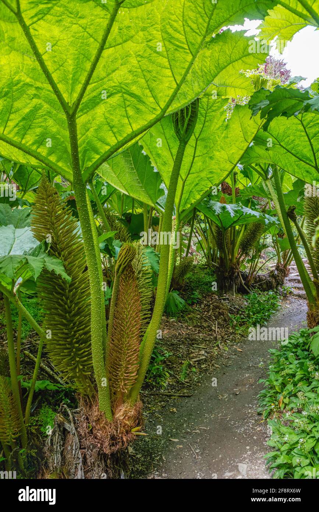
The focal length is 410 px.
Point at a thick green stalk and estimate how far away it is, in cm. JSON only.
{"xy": [92, 274], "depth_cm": 161.7}
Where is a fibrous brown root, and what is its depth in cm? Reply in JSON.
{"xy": [91, 441], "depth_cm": 172.7}
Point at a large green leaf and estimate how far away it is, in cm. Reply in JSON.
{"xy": [202, 148], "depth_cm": 241.4}
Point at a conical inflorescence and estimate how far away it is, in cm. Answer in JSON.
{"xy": [62, 292], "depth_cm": 167.5}
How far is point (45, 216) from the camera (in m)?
1.691
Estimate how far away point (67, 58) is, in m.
1.521
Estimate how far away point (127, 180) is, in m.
2.530
